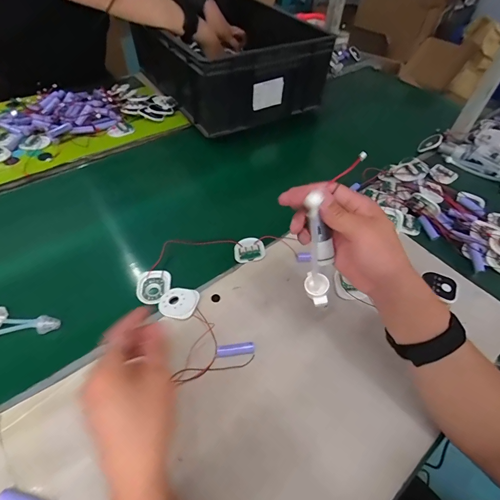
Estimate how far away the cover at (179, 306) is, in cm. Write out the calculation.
Edges: (158, 303), (198, 303)
True span ≈ 5.7 cm
Span in pixels = 198 − 158 = 40 px
Focal length ≈ 320 px
Distance = focal length × true span / span in pixels = 320 × 5.7 / 40 = 45.6 cm
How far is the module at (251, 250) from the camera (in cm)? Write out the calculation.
Edges: (233, 250), (265, 250)
True span ≈ 5.3 cm
Span in pixels = 265 − 233 = 32 px
Distance = focal length × true span / span in pixels = 320 × 5.3 / 32 = 53.0 cm
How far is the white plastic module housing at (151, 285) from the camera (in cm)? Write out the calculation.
Edges: (136, 286), (170, 286)
True span ≈ 5.2 cm
Span in pixels = 170 − 136 = 34 px
Distance = focal length × true span / span in pixels = 320 × 5.2 / 34 = 48.9 cm
